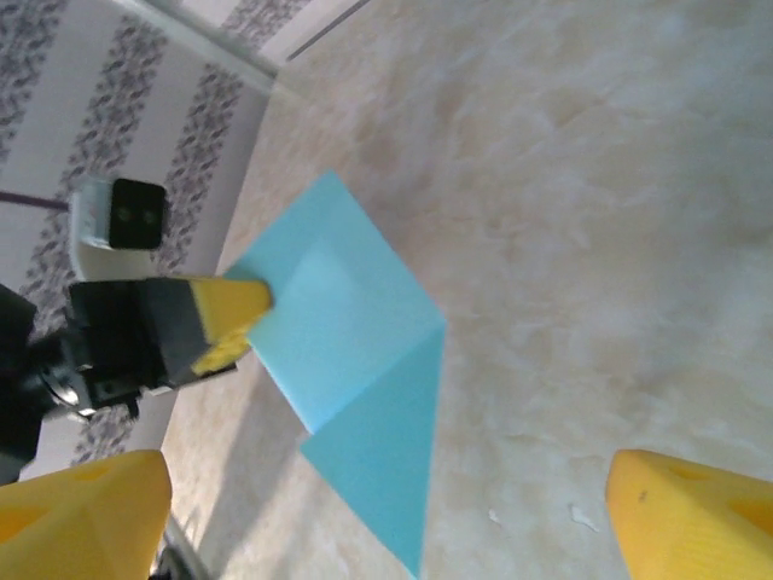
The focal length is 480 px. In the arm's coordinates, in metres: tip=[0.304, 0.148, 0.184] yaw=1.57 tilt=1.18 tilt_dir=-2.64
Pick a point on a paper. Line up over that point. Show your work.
Paper: pixel (352, 340)
Going straight down, the gripper lands at: (708, 510)
Offset right in the picture ≈ -0.106 m
Offset up in the picture ≈ 0.081 m
Picture right, in the arm's axes = (cos(yaw), sin(yaw)) = (cos(1.57), sin(1.57)) = (0.001, 1.000)
Picture up, in the arm's axes = (-sin(yaw), cos(yaw)) = (-1.000, 0.001)
Move = offset right × picture right + offset up × picture up = -0.106 × (0.001, 1.000) + 0.081 × (-1.000, 0.001) = (-0.081, -0.106) m
Target = tip + move = (0.304, 0.148) + (-0.081, -0.106) = (0.223, 0.042) m
Length of the move = √((-0.081)² + (-0.106)²) = 0.133 m
Lined up already (within 0.02 m)? 0.133 ≥ 0.02, so no
